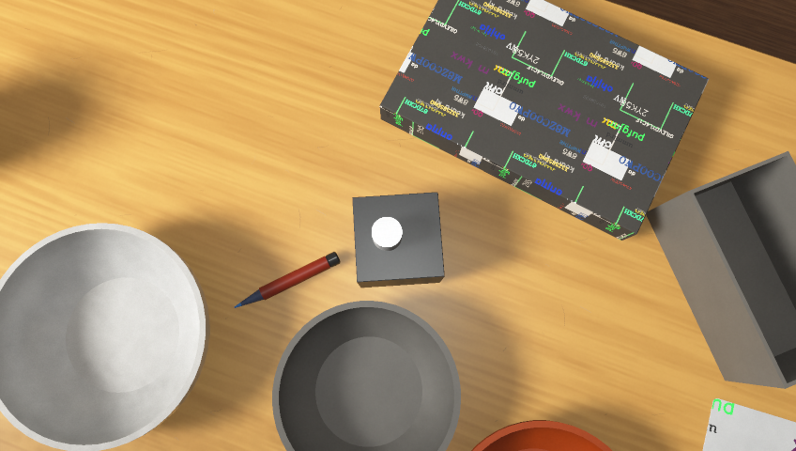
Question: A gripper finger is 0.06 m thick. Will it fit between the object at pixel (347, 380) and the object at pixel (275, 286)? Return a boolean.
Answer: false

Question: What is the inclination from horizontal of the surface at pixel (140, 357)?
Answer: 0 deg

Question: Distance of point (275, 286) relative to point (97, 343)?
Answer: 0.14 m

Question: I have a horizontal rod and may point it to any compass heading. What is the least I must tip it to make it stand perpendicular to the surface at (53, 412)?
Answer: 34 deg

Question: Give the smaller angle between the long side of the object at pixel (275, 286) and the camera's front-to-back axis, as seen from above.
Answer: 63 deg

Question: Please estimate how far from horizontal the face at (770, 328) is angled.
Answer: 0 deg

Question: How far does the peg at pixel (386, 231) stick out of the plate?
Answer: 0.02 m

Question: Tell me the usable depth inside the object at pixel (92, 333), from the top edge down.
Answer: 0.05 m

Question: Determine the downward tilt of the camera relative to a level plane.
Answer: 80 deg

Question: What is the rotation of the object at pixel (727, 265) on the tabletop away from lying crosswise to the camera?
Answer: 68 deg

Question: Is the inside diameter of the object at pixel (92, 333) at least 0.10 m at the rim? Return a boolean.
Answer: true

